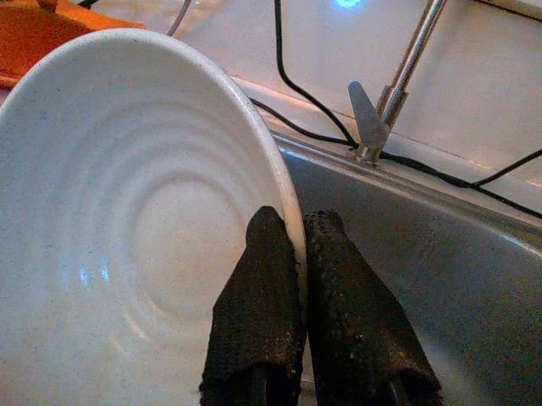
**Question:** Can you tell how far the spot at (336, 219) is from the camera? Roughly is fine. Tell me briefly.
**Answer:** In this image, the depth of the spot at (336, 219) is roughly 9 centimeters.

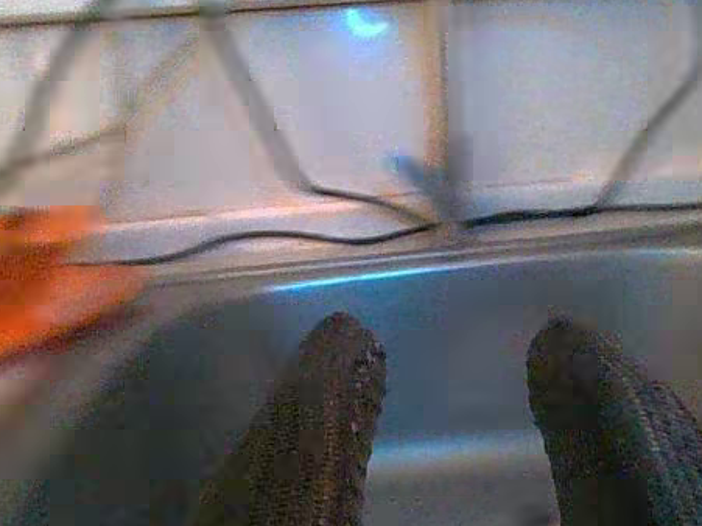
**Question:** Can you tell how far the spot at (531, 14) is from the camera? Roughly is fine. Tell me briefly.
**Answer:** In this image, the depth of the spot at (531, 14) is roughly 55 centimeters.

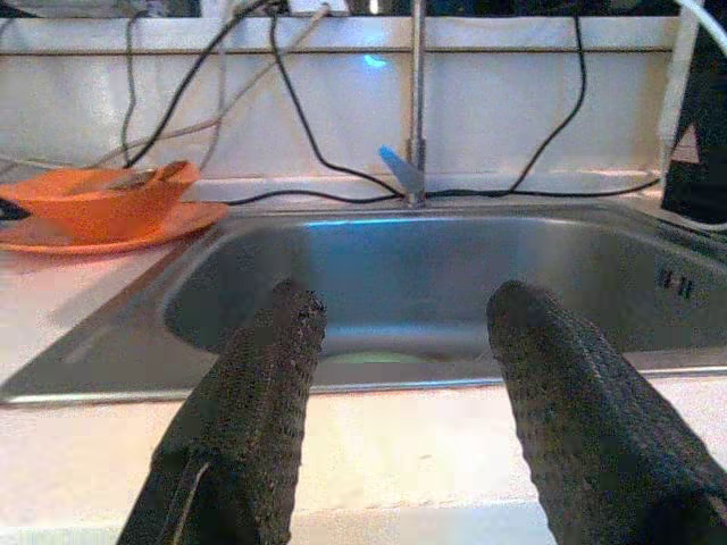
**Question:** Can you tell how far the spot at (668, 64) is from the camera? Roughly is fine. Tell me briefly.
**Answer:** In this image, the depth of the spot at (668, 64) is roughly 63 centimeters.

